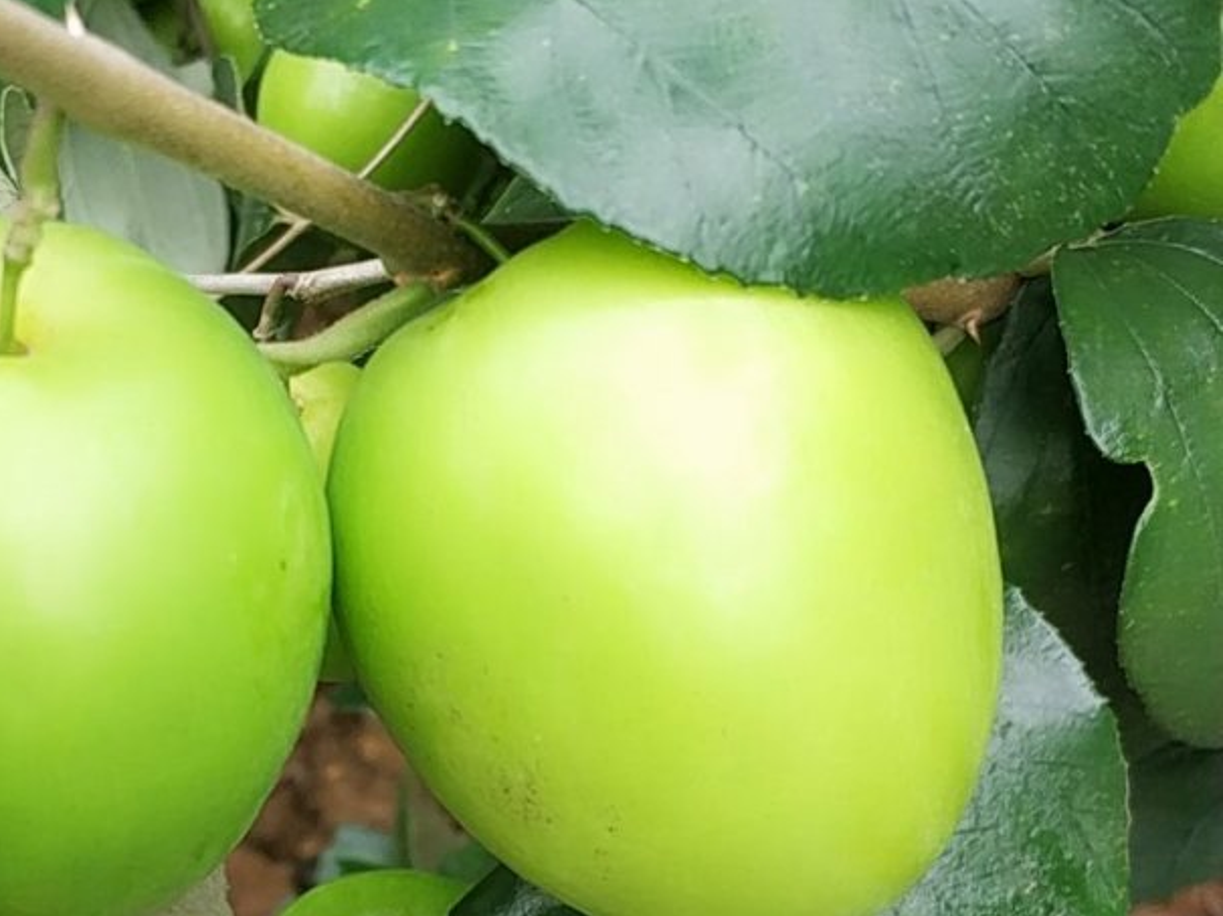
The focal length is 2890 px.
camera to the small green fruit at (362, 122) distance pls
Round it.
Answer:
~27 centimeters
